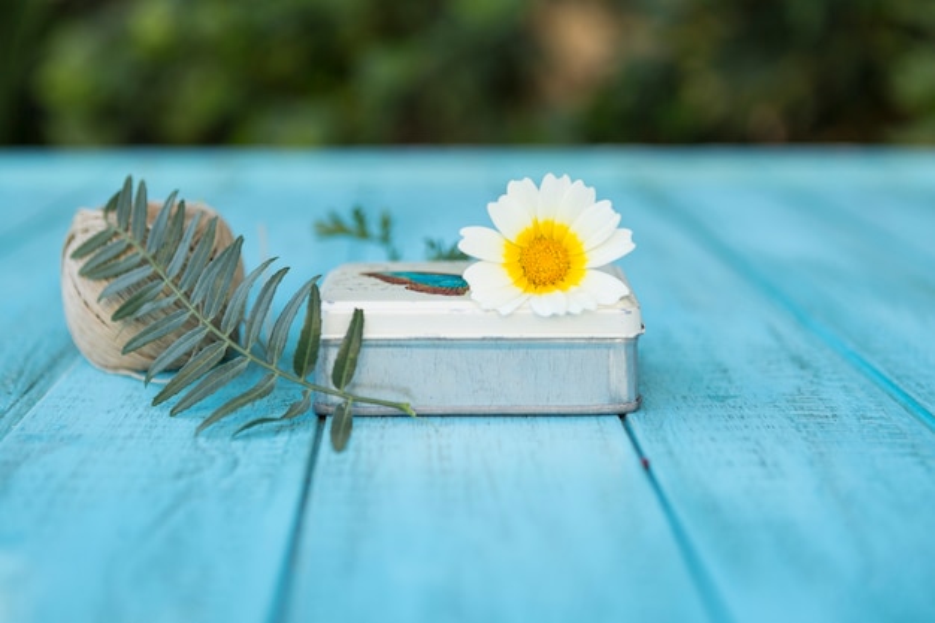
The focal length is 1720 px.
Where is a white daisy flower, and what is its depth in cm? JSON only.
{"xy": [547, 250], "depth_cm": 51.0}
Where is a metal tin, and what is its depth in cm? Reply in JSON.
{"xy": [474, 348], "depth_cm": 50.5}
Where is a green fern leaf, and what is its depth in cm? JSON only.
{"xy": [212, 311], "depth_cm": 52.3}
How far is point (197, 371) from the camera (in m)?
0.509
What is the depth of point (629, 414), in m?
0.519
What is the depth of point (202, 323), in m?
0.523
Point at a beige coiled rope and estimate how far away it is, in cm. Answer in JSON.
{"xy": [100, 311], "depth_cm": 54.5}
